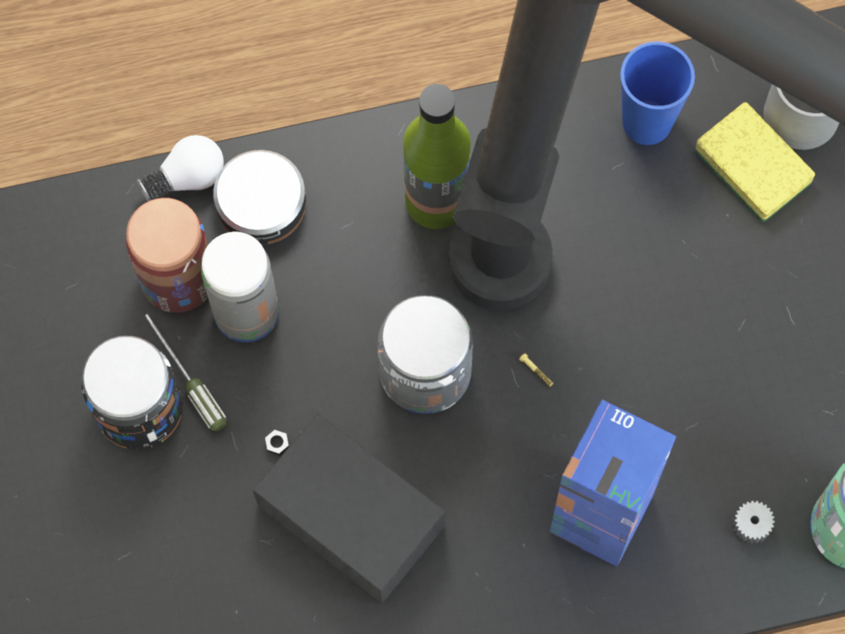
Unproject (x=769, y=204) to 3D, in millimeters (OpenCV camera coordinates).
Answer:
(324, -105, 2078)

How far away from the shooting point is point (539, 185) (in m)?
1.857

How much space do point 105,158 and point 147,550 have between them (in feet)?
3.984

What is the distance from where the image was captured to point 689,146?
2123 mm

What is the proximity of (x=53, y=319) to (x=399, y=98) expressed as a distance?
3.812 ft

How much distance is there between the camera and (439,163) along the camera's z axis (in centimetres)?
195.6

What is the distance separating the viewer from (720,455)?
2028mm

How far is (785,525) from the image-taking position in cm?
200.7

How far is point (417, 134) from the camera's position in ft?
6.374

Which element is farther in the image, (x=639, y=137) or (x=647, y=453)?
(x=639, y=137)

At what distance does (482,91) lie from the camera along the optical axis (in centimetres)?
214.2

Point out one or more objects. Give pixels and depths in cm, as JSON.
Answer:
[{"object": "gear", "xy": [755, 516], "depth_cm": 199.0}, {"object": "screwdriver", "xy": [198, 393], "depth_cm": 203.1}]

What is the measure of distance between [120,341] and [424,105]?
13.42 inches

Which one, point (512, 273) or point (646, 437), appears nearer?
point (646, 437)

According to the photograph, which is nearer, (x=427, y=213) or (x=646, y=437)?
(x=646, y=437)

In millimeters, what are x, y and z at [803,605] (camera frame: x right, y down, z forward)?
(339, 257, 1984)

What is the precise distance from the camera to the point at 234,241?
1944 mm

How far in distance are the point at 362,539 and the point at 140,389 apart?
0.234 metres
